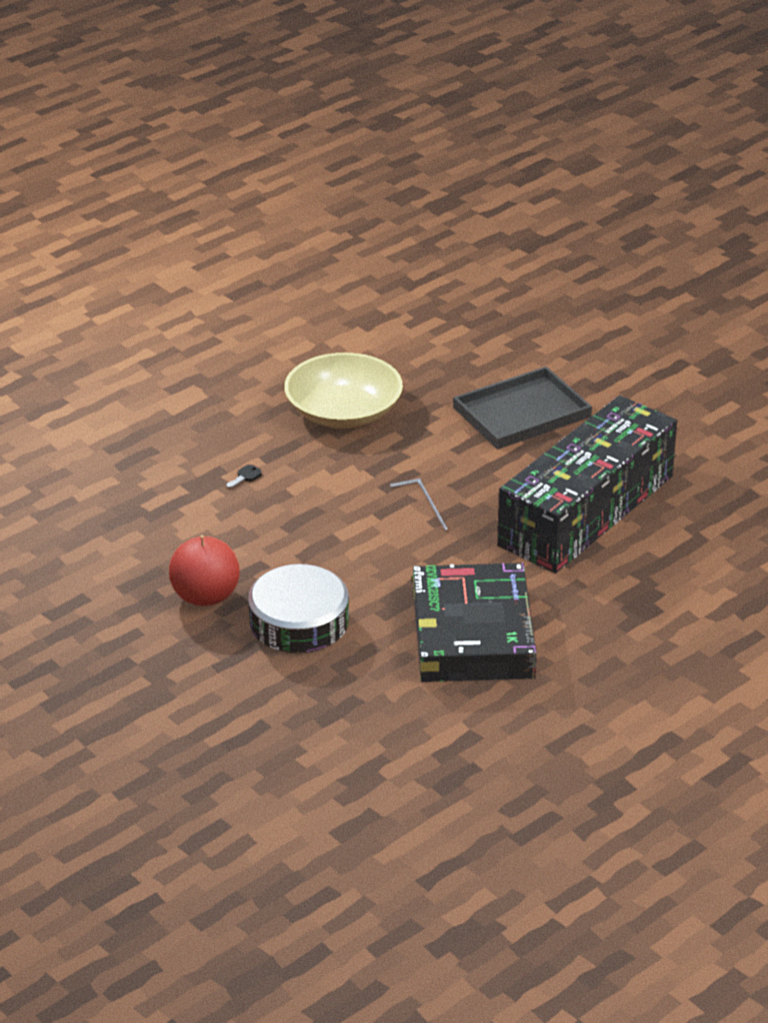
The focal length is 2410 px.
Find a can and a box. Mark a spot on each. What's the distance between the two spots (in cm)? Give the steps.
Can: pixel (298, 608), depth: about 202.4 cm
Box: pixel (473, 622), depth: about 201.7 cm
Gap in the image plane: about 14.7 cm
Depth gap = 202.4 - 201.7 = 0.7 cm
Distance = sqrt(gap in the image plane^2 + depth gap^2) = sqrt(14.7^2 + 0.7^2) = 14.7 cm
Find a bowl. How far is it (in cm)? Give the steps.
Pixel: (343, 389)
Edge pixels: (285, 390), (401, 390)
Apparent span = 401 - 285 = 116 px
Real span: about 11.1 cm
Depth = focal length * real span / apparent span = 2410 * 11.1 / 116 = 230.6 cm
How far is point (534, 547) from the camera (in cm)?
211.6
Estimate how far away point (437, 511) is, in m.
2.184
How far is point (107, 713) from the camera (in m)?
1.972
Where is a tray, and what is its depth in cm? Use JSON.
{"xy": [522, 408], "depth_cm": 231.4}
